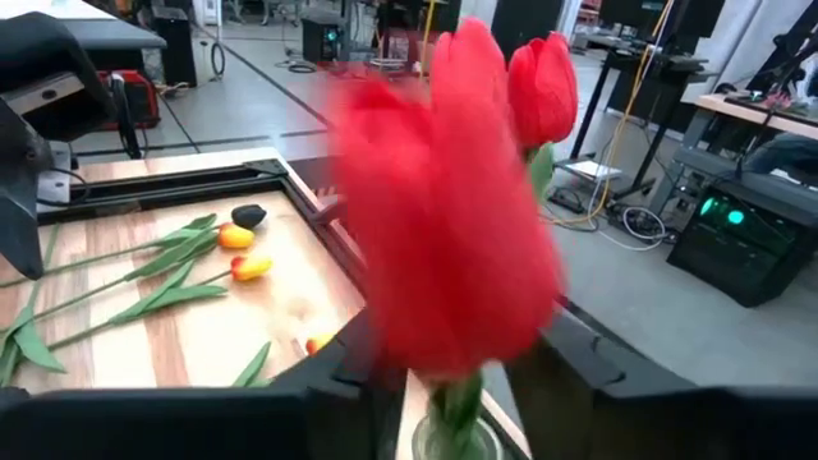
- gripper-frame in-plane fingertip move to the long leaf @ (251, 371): 16.4 cm left, 20.1 cm down
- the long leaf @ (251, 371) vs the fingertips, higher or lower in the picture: lower
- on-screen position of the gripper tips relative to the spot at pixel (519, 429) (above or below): above
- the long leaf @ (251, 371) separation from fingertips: 34.0 cm
